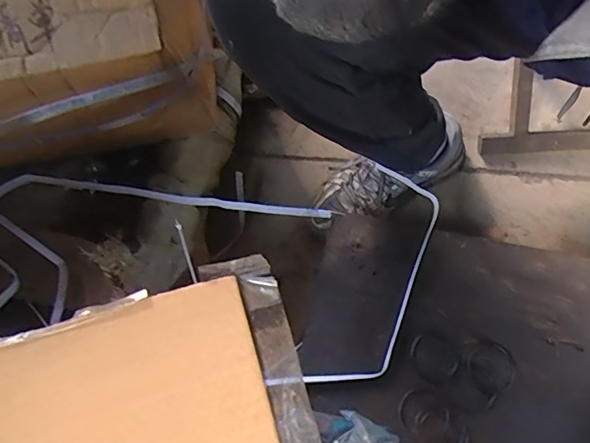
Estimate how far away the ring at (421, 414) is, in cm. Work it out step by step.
Opposite edges: (397, 411), (450, 412)
True span ≈ 5.5 cm
Span in pixels = sqrt((450 - 397)^2 + (412 - 411)^2) = 53 px
Focal length ≈ 470 px
Distance from the camera = focal length * true span / span in pixels = 470 * 5.5 / 53 = 48.8 cm
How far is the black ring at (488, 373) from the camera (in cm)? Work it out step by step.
Opposite edges: (473, 343), (506, 390)
True span ≈ 6.1 cm
Span in pixels = sqrt((506 - 473)^2 + (390 - 343)^2) = 57 px
Distance from the camera = focal length * true span / span in pixels = 470 * 6.1 / 57 = 50.3 cm
